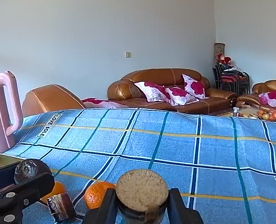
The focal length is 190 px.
**Question:** Estimate how far the surface at <270, 22> lies from the surface at <25, 38> in the physical scene. Round it.
**Answer:** 439 centimetres

**Question:** Find the real distance, not the image one, between the surface at <109, 56> and the surface at <69, 50>. Round it.
**Answer:** 60 centimetres

**Question:** Let me know the depth of the surface at <97, 52>. Round it.
**Answer:** 257 centimetres

**Question:** Of the two, the surface at <25, 38> and the surface at <248, 10>, which one is farther back?
**Answer:** The surface at <248, 10>

**Question:** Depth estimate for the surface at <199, 83>, please. Round it.
**Answer:** 316 centimetres

**Question:** camera to the surface at <270, 22> distance pls
Round it.
**Answer:** 300 centimetres

**Question:** From where the camera sits, does the surface at <69, 50> lie nearer than the surface at <109, 56>?
**Answer:** Yes

